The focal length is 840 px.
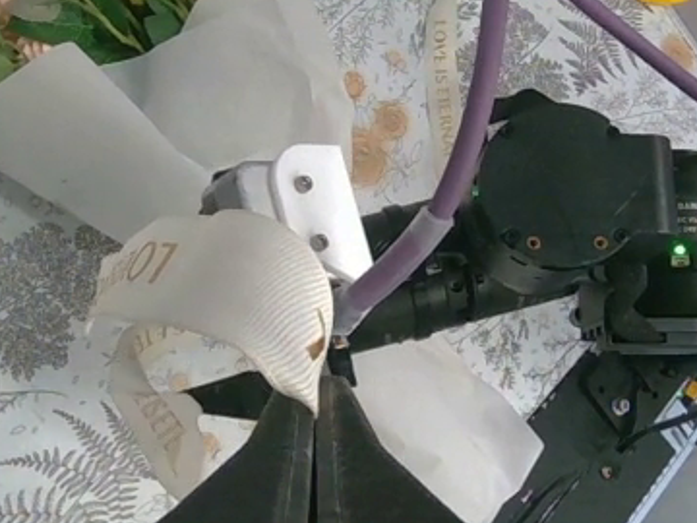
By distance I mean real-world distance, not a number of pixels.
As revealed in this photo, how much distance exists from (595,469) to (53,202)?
1.474 ft

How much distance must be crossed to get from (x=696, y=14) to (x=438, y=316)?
674 mm

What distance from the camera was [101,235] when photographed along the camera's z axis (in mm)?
522

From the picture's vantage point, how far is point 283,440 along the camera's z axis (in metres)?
0.106

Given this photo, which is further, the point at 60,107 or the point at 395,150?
the point at 395,150

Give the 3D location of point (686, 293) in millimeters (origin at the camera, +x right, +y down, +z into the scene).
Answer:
(135, 13, 335)

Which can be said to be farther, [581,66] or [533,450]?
[581,66]

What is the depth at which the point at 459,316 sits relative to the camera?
0.348 meters

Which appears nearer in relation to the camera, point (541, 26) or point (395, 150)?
point (395, 150)

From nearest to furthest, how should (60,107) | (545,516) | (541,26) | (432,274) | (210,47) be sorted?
(432,274)
(60,107)
(210,47)
(545,516)
(541,26)

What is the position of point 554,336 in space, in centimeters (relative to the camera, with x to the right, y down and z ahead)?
(16.4, 6.0, 66.5)

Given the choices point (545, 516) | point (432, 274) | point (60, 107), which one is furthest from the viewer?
point (545, 516)

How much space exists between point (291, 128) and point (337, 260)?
27.0cm

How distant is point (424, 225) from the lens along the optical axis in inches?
10.08

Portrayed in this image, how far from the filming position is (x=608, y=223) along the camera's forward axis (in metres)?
0.280

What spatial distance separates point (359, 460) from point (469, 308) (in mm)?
251

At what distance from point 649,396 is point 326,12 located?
0.402 m

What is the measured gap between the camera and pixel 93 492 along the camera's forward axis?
49.0 cm

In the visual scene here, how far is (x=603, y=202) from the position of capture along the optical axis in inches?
11.03

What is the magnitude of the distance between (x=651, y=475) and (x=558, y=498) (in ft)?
0.316

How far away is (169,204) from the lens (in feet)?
1.527

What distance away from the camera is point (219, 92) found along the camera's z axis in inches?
19.11

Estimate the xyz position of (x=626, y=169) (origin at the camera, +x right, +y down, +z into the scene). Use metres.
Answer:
(0.093, -0.031, 0.282)
